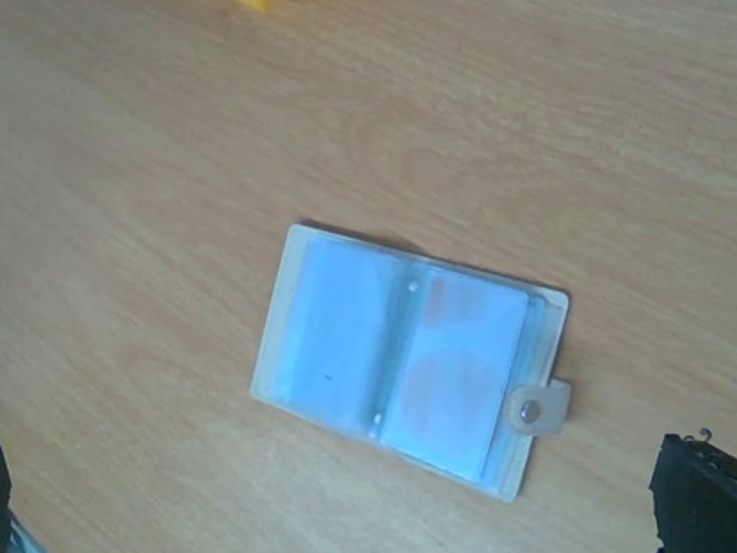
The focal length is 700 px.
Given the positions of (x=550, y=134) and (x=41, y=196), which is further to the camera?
(x=41, y=196)

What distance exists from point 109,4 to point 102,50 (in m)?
0.04

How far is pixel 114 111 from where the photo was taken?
1.549ft

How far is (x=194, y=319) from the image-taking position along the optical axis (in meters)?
0.43

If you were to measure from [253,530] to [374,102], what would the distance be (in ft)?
0.83

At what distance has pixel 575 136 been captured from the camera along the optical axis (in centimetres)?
34.9

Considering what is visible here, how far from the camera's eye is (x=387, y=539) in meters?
0.37

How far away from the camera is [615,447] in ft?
1.09

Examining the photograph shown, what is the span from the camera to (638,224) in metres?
0.34

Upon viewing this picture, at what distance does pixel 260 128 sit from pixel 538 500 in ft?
0.84

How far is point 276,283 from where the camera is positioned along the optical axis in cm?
40.4

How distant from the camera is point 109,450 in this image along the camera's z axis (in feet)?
1.48

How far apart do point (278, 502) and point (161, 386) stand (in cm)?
10.5

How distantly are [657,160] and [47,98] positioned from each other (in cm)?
41.9

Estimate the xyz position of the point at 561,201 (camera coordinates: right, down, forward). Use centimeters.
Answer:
(9.5, -3.7, 34.9)

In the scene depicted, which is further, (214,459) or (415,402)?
(214,459)

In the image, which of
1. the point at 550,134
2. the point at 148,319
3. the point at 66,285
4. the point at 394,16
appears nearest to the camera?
the point at 550,134

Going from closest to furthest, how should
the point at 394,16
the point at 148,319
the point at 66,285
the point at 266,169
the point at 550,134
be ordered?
1. the point at 550,134
2. the point at 394,16
3. the point at 266,169
4. the point at 148,319
5. the point at 66,285

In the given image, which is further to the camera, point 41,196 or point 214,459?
point 41,196

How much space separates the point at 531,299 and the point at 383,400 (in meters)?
0.09

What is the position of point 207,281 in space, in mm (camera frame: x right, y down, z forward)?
(-100, 3, 430)

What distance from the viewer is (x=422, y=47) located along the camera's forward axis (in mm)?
384

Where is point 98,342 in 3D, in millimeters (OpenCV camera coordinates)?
(-180, 44, 461)
